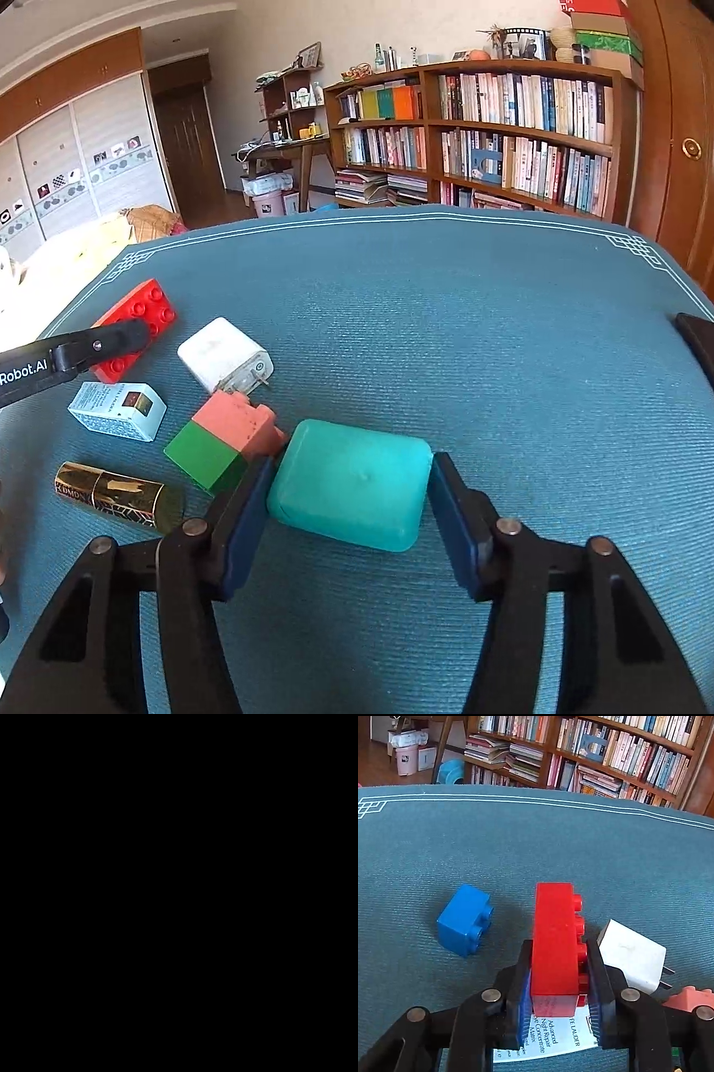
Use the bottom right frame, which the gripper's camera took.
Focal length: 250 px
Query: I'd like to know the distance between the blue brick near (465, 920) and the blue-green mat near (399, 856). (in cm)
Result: approx. 12.6 centimeters
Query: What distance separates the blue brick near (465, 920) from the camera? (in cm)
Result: approx. 12.8 centimeters
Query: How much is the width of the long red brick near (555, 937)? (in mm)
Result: approx. 23 millimeters
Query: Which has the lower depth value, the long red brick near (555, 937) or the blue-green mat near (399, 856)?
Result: the long red brick
